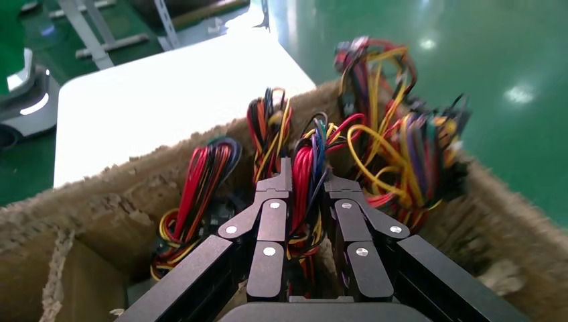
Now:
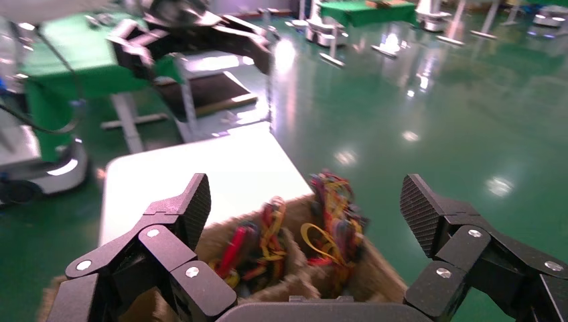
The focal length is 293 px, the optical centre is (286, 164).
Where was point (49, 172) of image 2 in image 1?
[21, 112]
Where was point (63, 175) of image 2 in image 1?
[36, 112]
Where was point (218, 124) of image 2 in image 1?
[204, 35]
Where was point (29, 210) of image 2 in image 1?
[12, 155]
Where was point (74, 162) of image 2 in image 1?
[46, 96]
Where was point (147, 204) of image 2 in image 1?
[110, 134]
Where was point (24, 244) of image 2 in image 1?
[14, 190]
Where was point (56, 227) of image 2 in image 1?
[44, 170]
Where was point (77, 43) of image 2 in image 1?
out of view
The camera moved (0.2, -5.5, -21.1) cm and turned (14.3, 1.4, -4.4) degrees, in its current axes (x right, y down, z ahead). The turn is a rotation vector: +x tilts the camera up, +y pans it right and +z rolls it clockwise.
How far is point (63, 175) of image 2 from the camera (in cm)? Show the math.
Same point in image 1: (36, 112)
Lens distortion: small
With the camera's turn undone = (36, 112) rotated by (-14.3, -1.4, 4.4) degrees = (31, 166)
Parallax in x = 31 − 63 = -32 px
Pixels from centre = 31 − 286 = -255 px
Depth = (focal length × move right − pixels from centre × move ahead) / parallax = (293 × 0.2 − (-255) × (-21.1)) / (-32) = (58.6 − 5380.5) / (-32) = -5321.9 / (-32) = 166.3 cm
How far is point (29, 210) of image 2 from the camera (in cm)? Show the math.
Same point in image 1: (12, 155)
Lens distortion: small
With the camera's turn undone = (12, 155) rotated by (-14.3, -1.4, 4.4) degrees = (-7, 207)
Parallax in x = -7 − 29 = -36 px
Pixels from centre = -7 − 286 = -293 px
Depth = (focal length × move right − pixels from centre × move ahead) / parallax = (293 × 0.2 − (-293) × (-21.1)) / (-36) = (58.6 − 6182.3) / (-36) = -6123.7 / (-36) = 170.1 cm
